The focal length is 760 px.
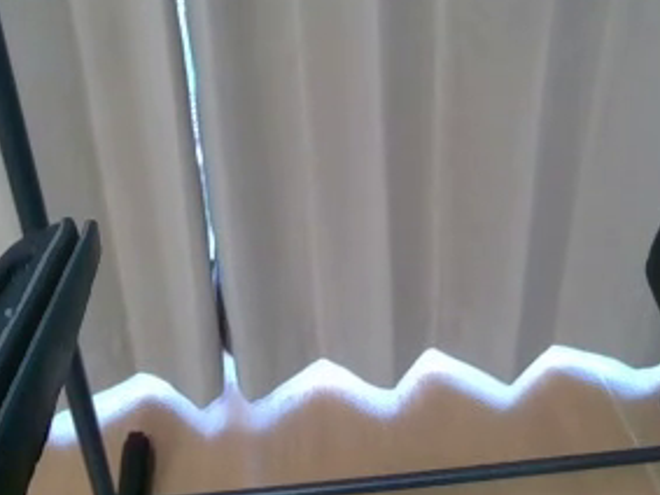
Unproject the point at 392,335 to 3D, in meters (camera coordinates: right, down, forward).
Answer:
(0.082, 0.117, 1.017)

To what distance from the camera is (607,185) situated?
0.943 metres

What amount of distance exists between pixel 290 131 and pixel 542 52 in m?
0.288

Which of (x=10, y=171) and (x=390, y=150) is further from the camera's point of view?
(x=390, y=150)

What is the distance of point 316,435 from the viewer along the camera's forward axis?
102.7 centimetres

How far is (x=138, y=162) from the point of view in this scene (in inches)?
35.26

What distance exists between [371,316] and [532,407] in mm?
268

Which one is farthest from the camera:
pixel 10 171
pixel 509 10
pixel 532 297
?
pixel 532 297

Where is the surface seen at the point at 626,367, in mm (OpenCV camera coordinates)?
(424, 173, 1095)

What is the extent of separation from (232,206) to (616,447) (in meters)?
0.591

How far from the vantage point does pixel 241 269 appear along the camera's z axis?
37.52 inches

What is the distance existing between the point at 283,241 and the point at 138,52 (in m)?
0.289

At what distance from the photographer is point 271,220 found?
939 millimetres

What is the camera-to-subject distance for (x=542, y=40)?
80.7 centimetres

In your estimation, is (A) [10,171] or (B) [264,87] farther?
(B) [264,87]

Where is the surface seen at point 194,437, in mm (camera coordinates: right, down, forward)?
(-186, 259, 1026)

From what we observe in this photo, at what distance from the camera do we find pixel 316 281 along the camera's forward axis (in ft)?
3.304

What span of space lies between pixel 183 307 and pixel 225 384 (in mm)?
150

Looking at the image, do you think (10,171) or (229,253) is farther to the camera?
(229,253)

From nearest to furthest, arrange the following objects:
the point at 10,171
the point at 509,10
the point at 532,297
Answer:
the point at 10,171, the point at 509,10, the point at 532,297

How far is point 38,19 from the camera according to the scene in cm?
79.8

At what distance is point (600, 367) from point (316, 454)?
0.432 m

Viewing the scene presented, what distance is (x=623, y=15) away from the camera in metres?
0.828
